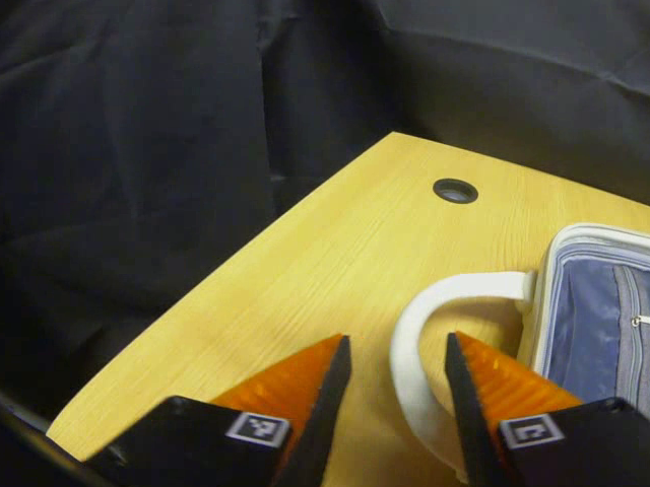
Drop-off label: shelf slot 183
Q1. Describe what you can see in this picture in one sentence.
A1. A gripper with orange and black fingers reaches toward a bag with a curved white handle on a light wooden table, with dark fabric hanging behind it.

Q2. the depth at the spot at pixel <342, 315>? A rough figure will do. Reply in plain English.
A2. The camera is separated from the spot at pixel <342, 315> by 19cm.

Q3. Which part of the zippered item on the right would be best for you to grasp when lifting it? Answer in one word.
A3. Handle

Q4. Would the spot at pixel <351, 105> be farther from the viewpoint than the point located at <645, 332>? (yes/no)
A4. Yes

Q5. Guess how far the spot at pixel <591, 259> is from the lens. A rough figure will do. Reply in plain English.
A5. From the viewpoint of this photo, the spot at pixel <591, 259> is 15cm away.

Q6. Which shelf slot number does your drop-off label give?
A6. The label gives shelf slot 183.

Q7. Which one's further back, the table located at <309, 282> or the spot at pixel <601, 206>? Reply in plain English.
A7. Of the table located at <309, 282> and the spot at pixel <601, 206>, the more distant from the viewpoint is the spot at pixel <601, 206>.

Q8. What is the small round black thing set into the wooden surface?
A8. A cable hole grommet

